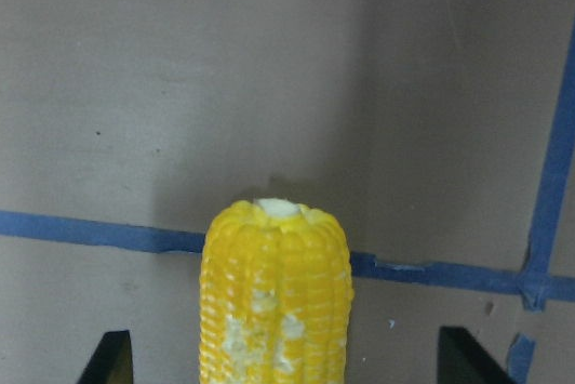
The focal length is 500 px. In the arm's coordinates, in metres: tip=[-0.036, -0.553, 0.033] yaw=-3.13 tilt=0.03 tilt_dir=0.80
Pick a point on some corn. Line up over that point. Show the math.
Corn: pixel (276, 272)
Spot straight below the gripper: (280, 340)
Error right in the image ≈ -0.002 m
Error up in the image ≈ 0.027 m
Image right, in the arm's axes = (cos(yaw), sin(yaw)) = (cos(-3.13), sin(-3.13)) = (-1.000, -0.012)
Image up, in the arm's axes = (-sin(yaw), cos(yaw)) = (0.012, -1.000)
Move = error right × image right + error up × image up = -0.002 × (-1.000, -0.012) + 0.027 × (0.012, -1.000) = (0.002, -0.027) m
Target = tip + move = (-0.036, -0.553) + (0.002, -0.027) = (-0.034, -0.580) m
Distance to move = √(0.002² + (-0.027)²) = 0.027 m
Lined up to begin with (within 0.02 m)? 0.027 ≥ 0.02, so no
